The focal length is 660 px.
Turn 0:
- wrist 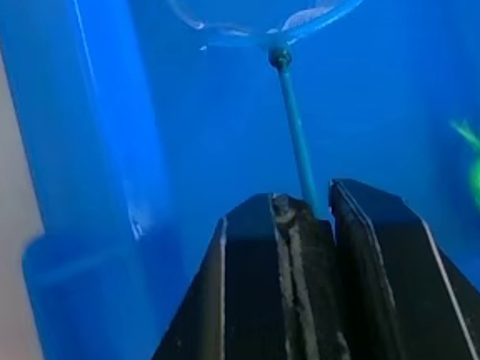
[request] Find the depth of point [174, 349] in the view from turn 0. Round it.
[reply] 6 centimetres
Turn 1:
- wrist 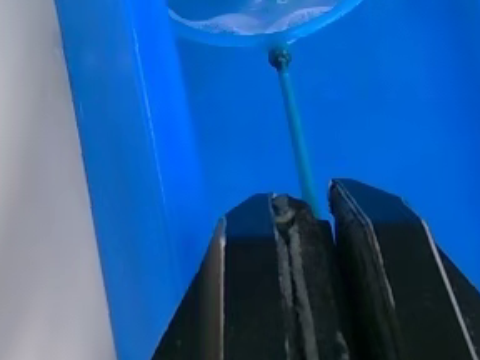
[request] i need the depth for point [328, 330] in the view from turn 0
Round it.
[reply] 7 centimetres
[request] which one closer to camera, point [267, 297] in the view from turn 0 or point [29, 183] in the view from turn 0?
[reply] point [267, 297] in the view from turn 0
